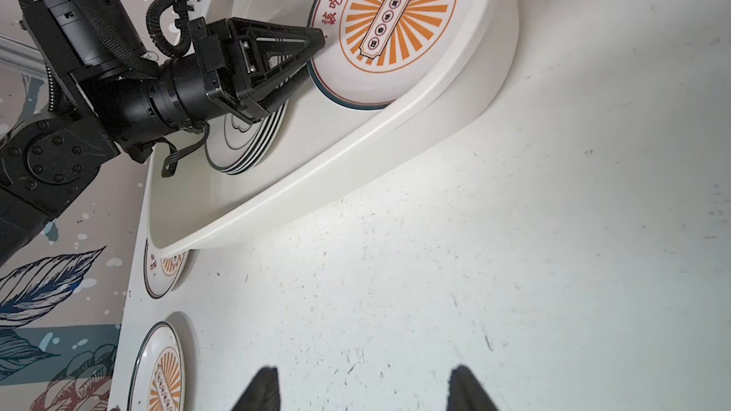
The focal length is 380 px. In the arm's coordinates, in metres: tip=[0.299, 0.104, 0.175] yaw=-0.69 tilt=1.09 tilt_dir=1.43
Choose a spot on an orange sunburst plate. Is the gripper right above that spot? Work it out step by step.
Orange sunburst plate: at (394, 14)
Spot straight below the gripper: (571, 357)
Error right in the image ≈ -0.087 m
Error up in the image ≈ 0.260 m
Image right, in the arm's axes = (cos(yaw), sin(yaw)) = (cos(-0.69), sin(-0.69)) = (0.771, -0.637)
Image up, in the arm's axes = (-sin(yaw), cos(yaw)) = (0.637, 0.771)
Move = error right × image right + error up × image up = -0.087 × (0.771, -0.637) + 0.260 × (0.637, 0.771) = (0.099, 0.256) m
Target = tip + move = (0.299, 0.104) + (0.099, 0.256) = (0.398, 0.360) m
Length of the move = √(0.099² + 0.256²) = 0.274 m
Lined up (within 0.02 m)? 0.274 ≥ 0.02, so no
